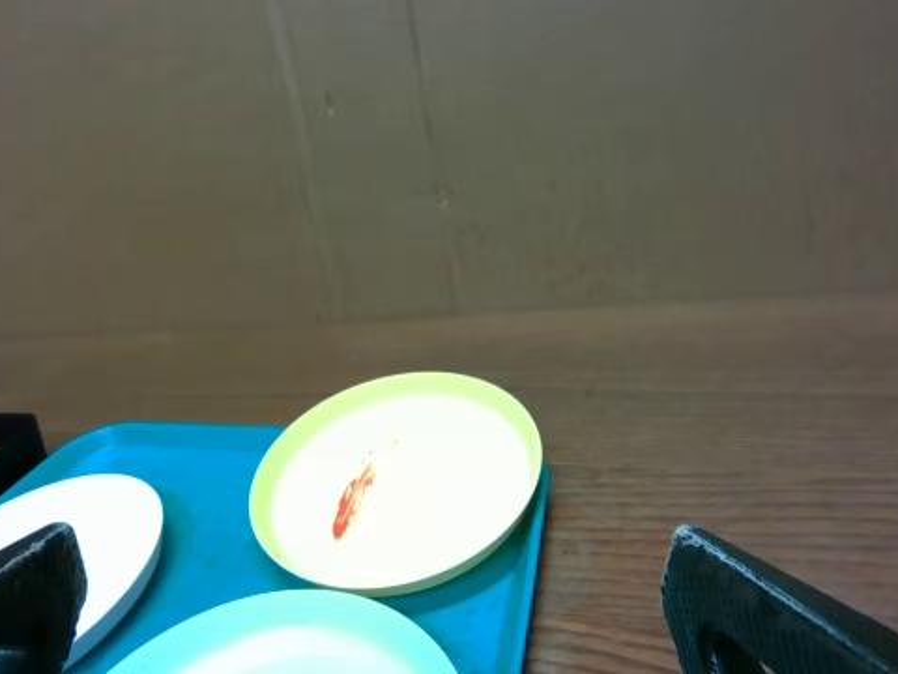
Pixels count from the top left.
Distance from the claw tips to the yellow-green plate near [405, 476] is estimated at 309 mm.
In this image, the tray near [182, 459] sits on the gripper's left.
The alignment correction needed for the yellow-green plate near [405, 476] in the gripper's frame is 21 mm to the right and 178 mm down.
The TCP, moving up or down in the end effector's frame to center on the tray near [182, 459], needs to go 227 mm down.
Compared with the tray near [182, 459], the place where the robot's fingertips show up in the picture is lower.
